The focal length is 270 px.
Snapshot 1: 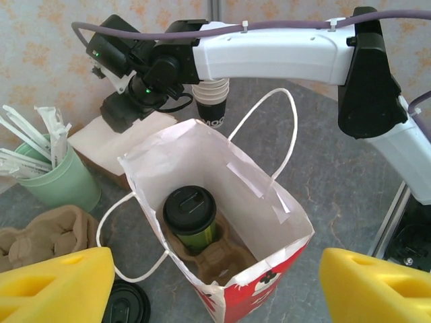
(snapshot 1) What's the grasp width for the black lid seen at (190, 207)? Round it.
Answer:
Something like 8 centimeters.
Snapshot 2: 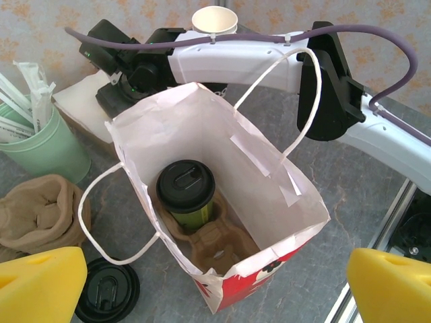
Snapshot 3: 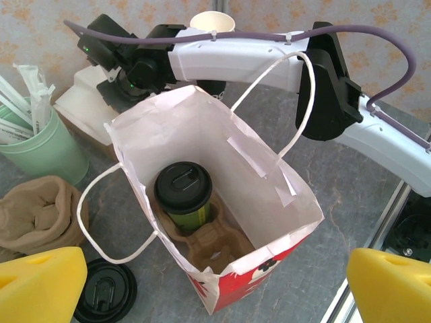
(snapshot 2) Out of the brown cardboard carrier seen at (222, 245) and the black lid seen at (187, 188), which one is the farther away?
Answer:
The brown cardboard carrier, I'd say.
